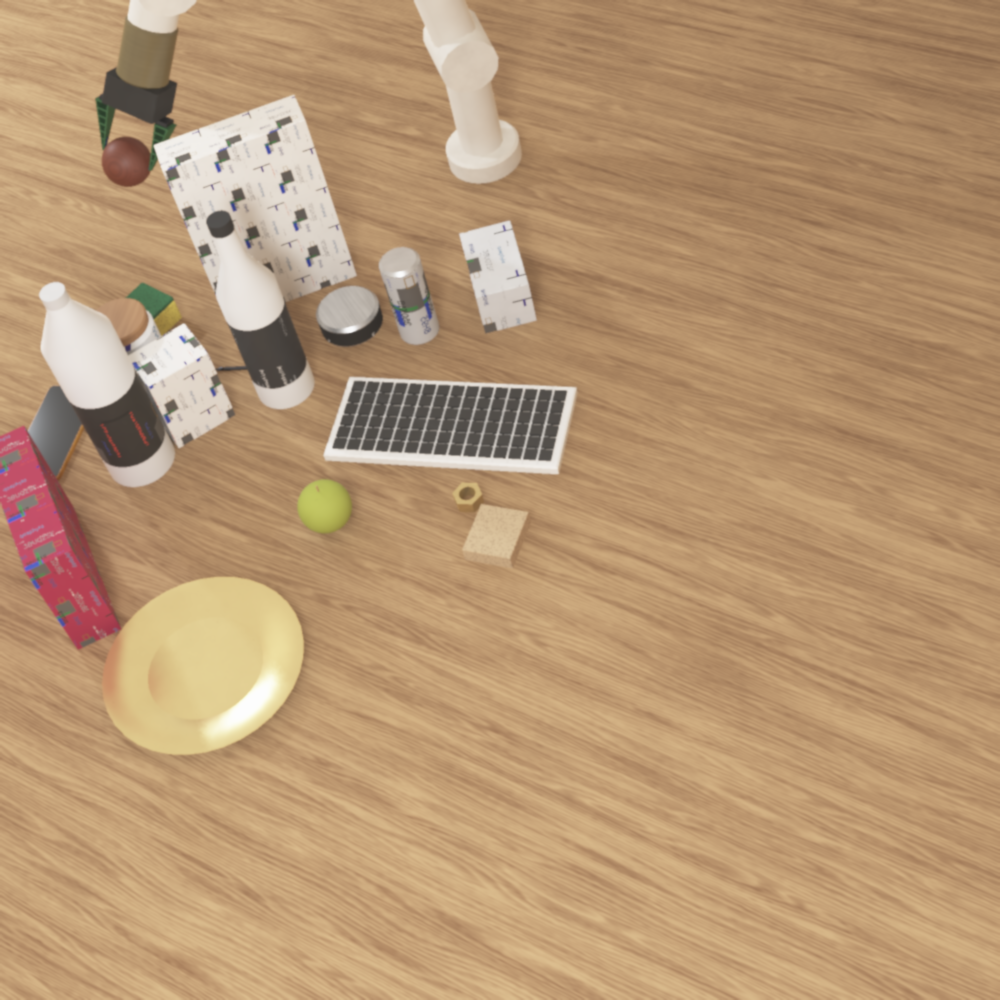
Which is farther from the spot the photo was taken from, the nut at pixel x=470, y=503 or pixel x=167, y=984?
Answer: the nut at pixel x=470, y=503
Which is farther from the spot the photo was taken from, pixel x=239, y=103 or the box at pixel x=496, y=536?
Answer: pixel x=239, y=103
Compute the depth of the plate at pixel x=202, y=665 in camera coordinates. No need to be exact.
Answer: about 2.0 metres
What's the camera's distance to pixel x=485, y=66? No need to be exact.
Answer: about 2.3 metres
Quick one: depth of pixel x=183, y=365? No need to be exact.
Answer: about 2.1 metres
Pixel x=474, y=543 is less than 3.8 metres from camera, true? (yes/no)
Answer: yes
